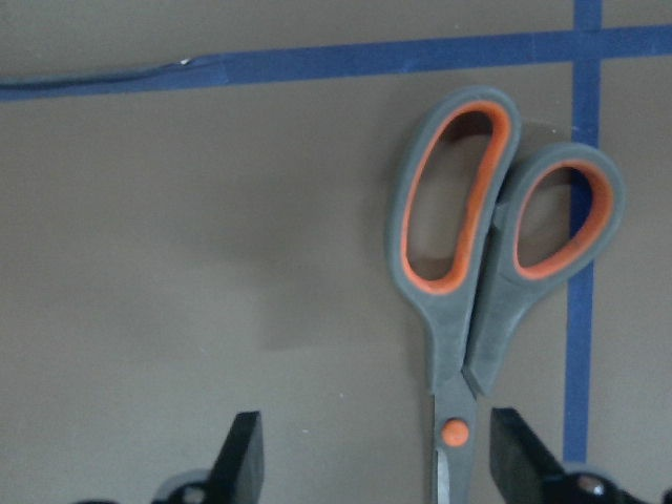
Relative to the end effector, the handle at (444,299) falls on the right.
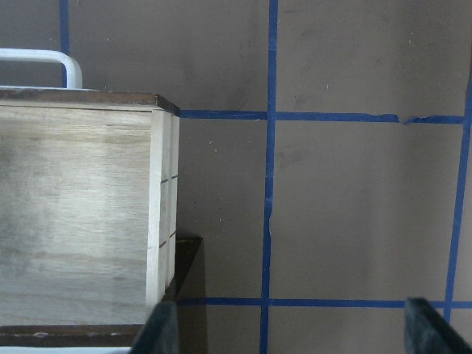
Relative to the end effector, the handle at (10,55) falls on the left.
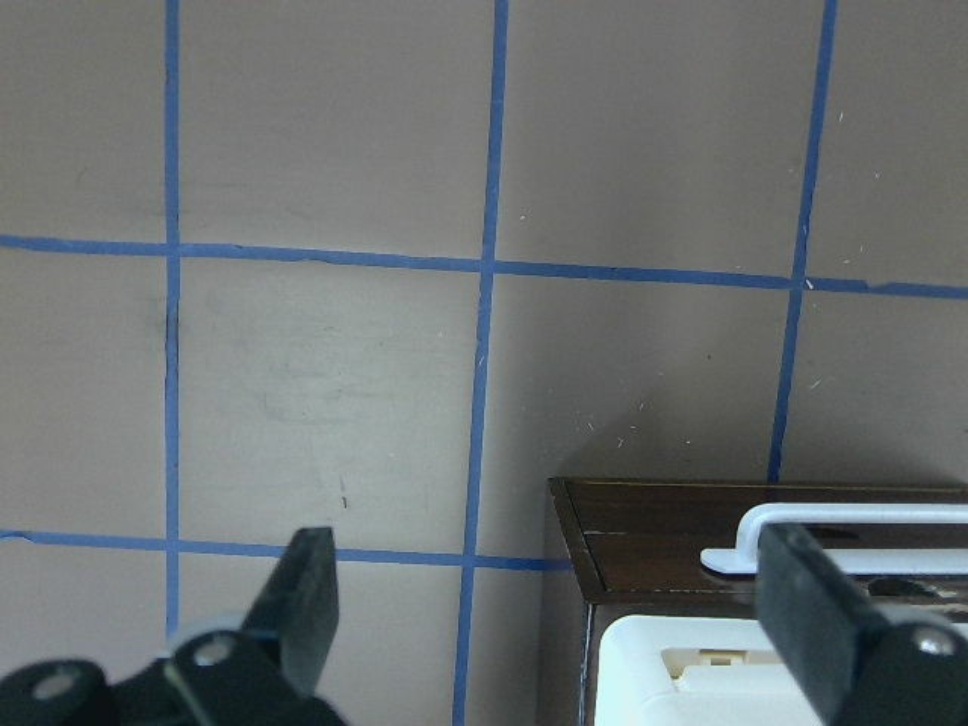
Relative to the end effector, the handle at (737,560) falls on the right.
